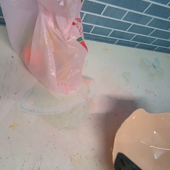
**Question:** From the camera, how far is the bowl near (x=158, y=139)?
**Answer:** 42.4 cm

**Question:** Please identify which of the bag near (x=46, y=45) and the fake fruits near (x=29, y=54) is nearest the camera.
**Answer:** The bag

**Question:** From where this photo was taken, how far away is the spot at pixel (x=119, y=98)?
**Answer:** 49.6 cm

**Question:** What's the distance to the spot at pixel (x=61, y=99) from the camera position?
**Answer:** 38.0 cm

**Question:** How far apart, point to point, are the fake fruits near (x=29, y=54) and the spot at pixel (x=108, y=130)?
**Answer:** 32.9 cm

**Question:** Please tell me the depth of the spot at pixel (x=64, y=149) as seen from the camera.
**Answer:** 32.5 cm

**Question:** Depth estimate for the spot at pixel (x=96, y=71), please.
**Answer:** 50.0 cm

